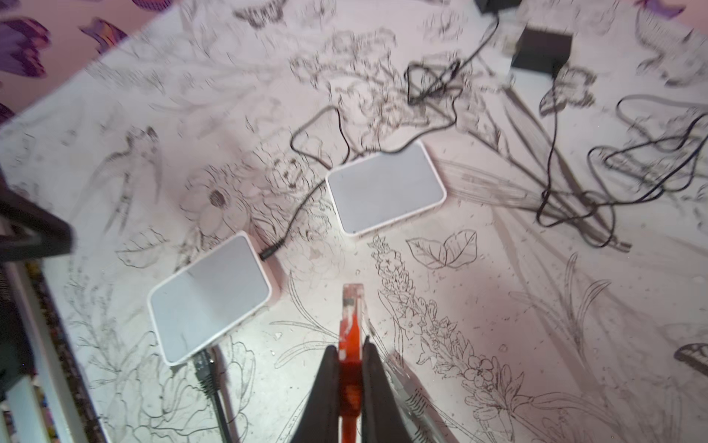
Q1. What's farther from the viewpoint: pixel column 280, row 181 or pixel column 212, row 269?
[A] pixel column 212, row 269
[B] pixel column 280, row 181
A1. B

Q2. In the actual world, pixel column 130, row 331 is how far from pixel column 400, row 203?
[A] 8 cm
[B] 15 cm
[C] 28 cm
A2. C

Q3. Pixel column 212, row 269 and pixel column 149, row 248: distance?
[A] 9 cm
[B] 35 cm
[C] 18 cm
[D] 66 cm
A3. A

Q4. How far is it from pixel column 538, row 82 over to pixel column 443, row 333?
[A] 28 cm
[B] 11 cm
[C] 17 cm
A4. A

Q5. does pixel column 443, row 333 exceed 40 cm in distance from the camera
[A] No
[B] Yes
A5. A

Q6. What is the depth value of pixel column 400, row 203?
[A] 41 cm
[B] 23 cm
A6. B

